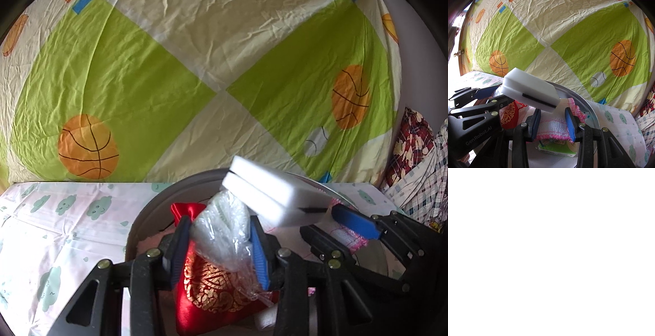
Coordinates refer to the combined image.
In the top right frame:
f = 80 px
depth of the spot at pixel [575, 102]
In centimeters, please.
22.3
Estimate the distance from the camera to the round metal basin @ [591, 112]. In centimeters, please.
16.4
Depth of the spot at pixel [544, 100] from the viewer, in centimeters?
10.2
